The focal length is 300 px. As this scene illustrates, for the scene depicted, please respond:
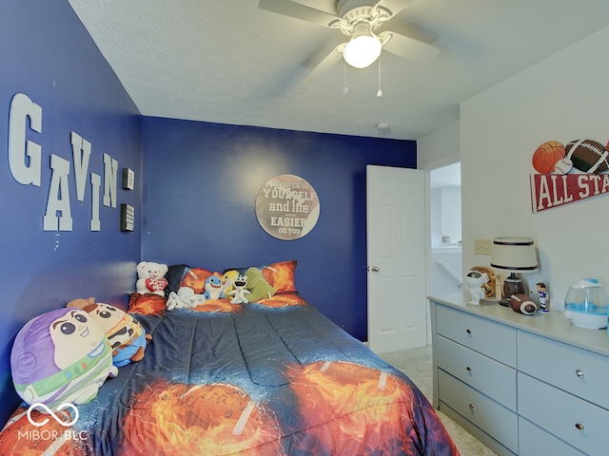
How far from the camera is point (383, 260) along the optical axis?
3.23 metres

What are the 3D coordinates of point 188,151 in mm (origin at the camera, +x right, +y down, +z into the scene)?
(-1106, -733, 2910)

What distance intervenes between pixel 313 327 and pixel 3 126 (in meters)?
1.66

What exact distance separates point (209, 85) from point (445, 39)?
1.56 m

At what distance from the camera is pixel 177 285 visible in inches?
102

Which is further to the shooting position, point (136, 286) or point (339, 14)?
point (136, 286)

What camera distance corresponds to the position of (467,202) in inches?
98.6

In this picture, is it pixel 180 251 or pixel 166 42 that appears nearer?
pixel 166 42

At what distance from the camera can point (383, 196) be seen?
3.25m

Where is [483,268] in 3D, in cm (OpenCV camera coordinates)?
(132, 30, 223)

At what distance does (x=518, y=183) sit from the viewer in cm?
210

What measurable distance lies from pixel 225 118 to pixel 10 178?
2040 millimetres

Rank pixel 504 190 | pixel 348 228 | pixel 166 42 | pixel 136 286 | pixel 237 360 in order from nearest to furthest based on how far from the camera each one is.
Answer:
pixel 237 360
pixel 166 42
pixel 504 190
pixel 136 286
pixel 348 228

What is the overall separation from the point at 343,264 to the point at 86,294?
232cm

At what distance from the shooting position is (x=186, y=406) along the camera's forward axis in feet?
3.43

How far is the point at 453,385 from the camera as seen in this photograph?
2010 mm

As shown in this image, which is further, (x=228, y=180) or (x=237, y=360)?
(x=228, y=180)

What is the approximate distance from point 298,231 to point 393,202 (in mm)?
1075

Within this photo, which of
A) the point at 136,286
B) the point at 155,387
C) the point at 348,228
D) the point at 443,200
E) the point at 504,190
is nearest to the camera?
the point at 155,387

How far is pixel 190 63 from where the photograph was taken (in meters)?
1.92

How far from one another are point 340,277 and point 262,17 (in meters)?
2.47

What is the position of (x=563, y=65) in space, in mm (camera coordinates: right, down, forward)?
(1539, -968, 1805)

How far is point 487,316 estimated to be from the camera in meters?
1.76
